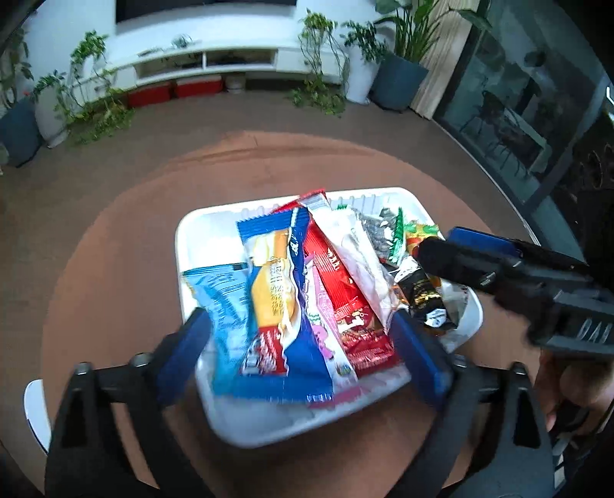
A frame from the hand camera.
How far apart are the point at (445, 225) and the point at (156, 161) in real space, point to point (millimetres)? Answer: 1145 millimetres
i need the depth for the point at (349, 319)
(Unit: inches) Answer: 6.7 inches
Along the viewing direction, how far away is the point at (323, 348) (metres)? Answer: 0.148 metres
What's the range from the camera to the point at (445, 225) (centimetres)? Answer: 30.0 centimetres
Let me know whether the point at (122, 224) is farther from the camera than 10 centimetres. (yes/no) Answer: Yes
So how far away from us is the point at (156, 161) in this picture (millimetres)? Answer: 917 millimetres
